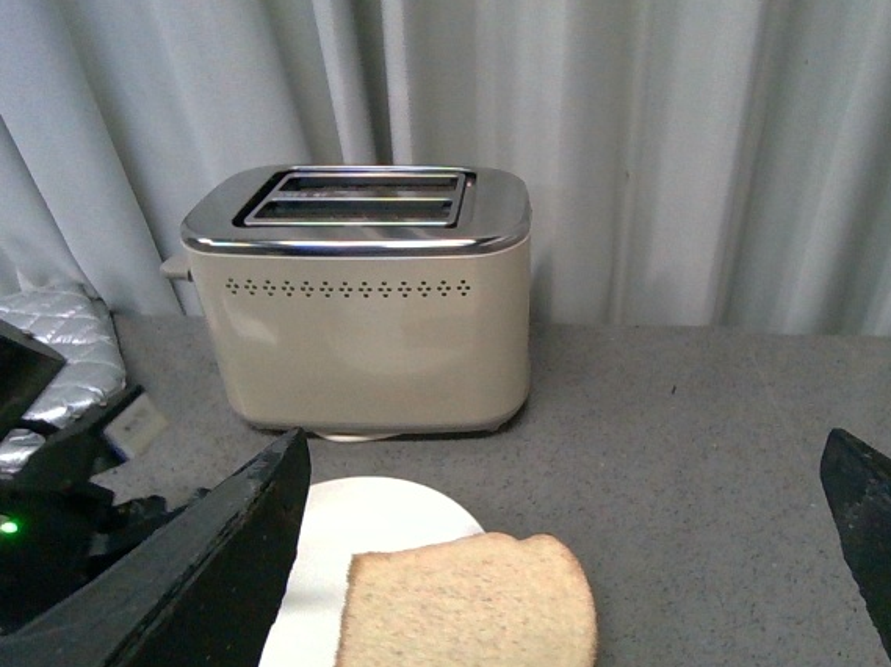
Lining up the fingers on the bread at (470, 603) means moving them 2.6 cm left and 25.7 cm down.
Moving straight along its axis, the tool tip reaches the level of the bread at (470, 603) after 14.7 cm.
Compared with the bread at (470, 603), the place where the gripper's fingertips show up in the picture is higher.
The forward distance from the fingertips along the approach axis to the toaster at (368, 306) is 30.3 cm.
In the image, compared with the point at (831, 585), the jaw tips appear higher.
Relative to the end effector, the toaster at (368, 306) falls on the left.
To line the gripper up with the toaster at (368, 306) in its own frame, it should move 10.2 cm left and 15.0 cm down.
